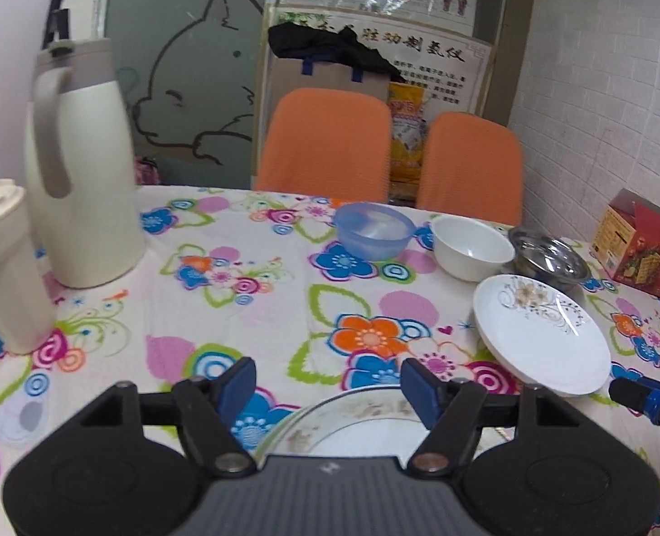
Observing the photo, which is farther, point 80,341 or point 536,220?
point 536,220

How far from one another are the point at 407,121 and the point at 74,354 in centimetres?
126.0

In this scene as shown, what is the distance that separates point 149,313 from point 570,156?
1.186 meters

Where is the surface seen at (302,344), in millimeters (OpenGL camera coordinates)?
(-23, -65, -282)

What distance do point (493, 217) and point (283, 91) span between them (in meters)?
0.825

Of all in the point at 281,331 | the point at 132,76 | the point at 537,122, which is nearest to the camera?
the point at 281,331

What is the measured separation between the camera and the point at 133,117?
4.204 ft

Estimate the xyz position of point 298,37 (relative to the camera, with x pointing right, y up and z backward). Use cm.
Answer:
(-11.0, 80.4, -97.6)

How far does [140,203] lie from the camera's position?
467 millimetres

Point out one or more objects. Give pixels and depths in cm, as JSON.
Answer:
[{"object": "cream thermos jug", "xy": [80, 171], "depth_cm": 23.4}, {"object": "flowered tablecloth", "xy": [232, 298], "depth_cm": 32.0}]

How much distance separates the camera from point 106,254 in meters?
0.296

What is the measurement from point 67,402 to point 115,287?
0.146 metres

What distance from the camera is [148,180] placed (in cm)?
125.2

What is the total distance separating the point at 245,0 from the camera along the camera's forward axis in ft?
3.346

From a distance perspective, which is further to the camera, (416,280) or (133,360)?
(416,280)

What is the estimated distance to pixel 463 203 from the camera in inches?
37.72

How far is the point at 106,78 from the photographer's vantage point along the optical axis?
0.231m

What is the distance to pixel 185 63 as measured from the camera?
3.834 ft
